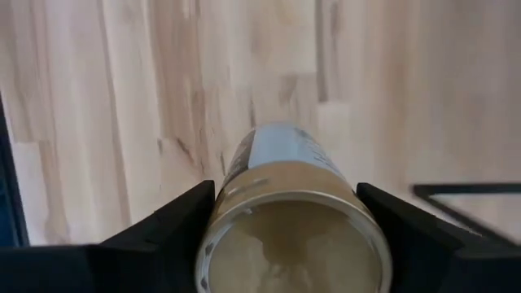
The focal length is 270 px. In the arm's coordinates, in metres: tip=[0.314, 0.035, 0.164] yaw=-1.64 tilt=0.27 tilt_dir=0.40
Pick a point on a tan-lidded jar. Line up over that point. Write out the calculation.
Tan-lidded jar: pixel (290, 216)
Where the gripper would land: (287, 193)
Gap right in the picture ≈ 0.002 m
Gap up in the picture ≈ 0.003 m
Picture right, in the arm's axes = (cos(yaw), sin(yaw)) = (cos(-1.64), sin(-1.64)) = (-0.069, -0.998)
Picture up, in the arm's axes = (-sin(yaw), cos(yaw)) = (0.998, -0.069)
Move = gap right * picture right + gap up * picture up = 0.002 * (-0.069, -0.998) + 0.003 * (0.998, -0.069) = (0.003, -0.002) m
Target = tip + move = (0.314, 0.035) + (0.003, -0.002) = (0.317, 0.033) m
Distance to move = sqrt(0.003^2 + (-0.002)^2) = 0.004 m
Lined up before the move (within 0.02 m)? 0.004 < 0.02, so yes
